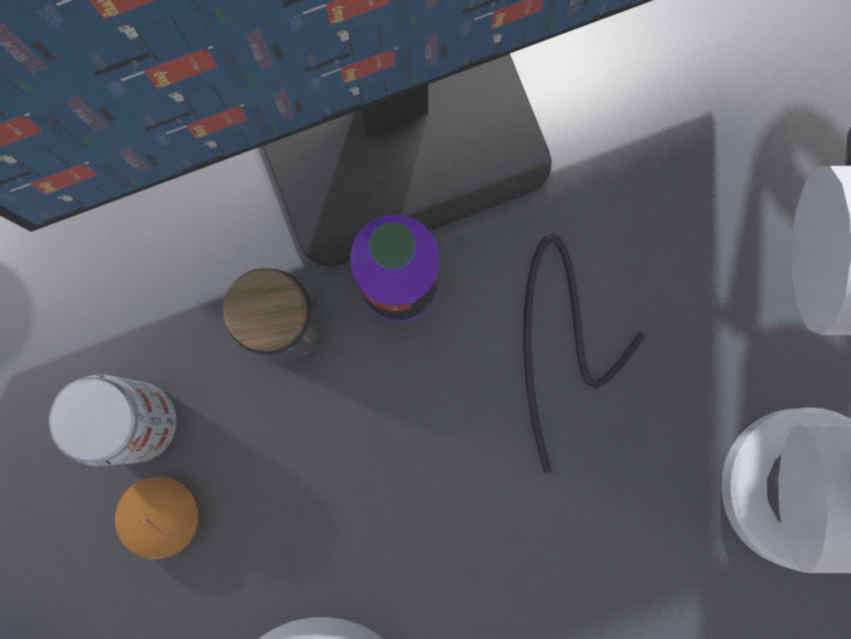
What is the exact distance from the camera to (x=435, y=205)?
90.3cm

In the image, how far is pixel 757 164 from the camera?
3.009 ft

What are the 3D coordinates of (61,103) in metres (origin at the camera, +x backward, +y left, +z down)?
(-0.596, 0.197, -0.116)

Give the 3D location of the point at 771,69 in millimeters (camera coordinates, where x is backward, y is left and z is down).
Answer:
(-926, -290, -209)

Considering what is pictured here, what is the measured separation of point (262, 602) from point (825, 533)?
0.436 metres

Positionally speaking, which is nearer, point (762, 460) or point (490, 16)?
point (490, 16)

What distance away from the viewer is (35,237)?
2.988 feet

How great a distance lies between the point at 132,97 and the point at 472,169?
13.72 inches

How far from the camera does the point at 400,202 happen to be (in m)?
0.904

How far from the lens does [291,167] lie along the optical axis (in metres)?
0.907

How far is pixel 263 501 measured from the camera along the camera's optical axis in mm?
888

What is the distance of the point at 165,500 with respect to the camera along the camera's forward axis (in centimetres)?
83.6

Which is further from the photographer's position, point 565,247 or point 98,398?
point 565,247

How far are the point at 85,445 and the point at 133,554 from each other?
0.504 ft

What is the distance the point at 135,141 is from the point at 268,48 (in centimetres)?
12.1

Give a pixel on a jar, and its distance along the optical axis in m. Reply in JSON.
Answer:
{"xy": [111, 421], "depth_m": 0.769}

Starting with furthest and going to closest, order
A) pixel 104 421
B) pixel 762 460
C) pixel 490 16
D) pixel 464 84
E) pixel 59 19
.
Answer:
pixel 464 84
pixel 762 460
pixel 104 421
pixel 490 16
pixel 59 19

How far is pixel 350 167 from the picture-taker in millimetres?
907
